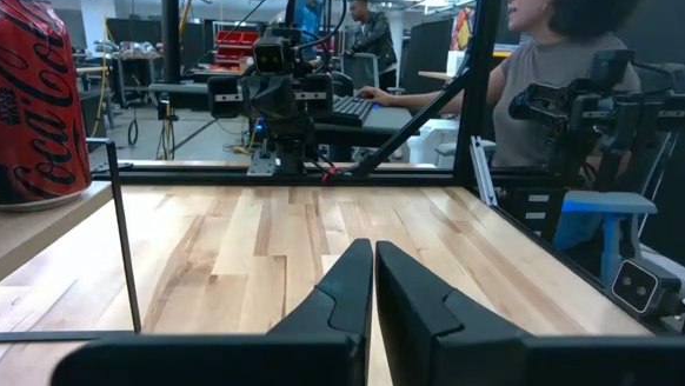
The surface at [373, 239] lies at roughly 21.8 inches from the camera.
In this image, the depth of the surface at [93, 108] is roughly 154.1 inches.
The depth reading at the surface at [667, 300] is 14.7 inches.
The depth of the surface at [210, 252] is 19.4 inches.
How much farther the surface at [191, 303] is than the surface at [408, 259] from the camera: 11.9 inches.
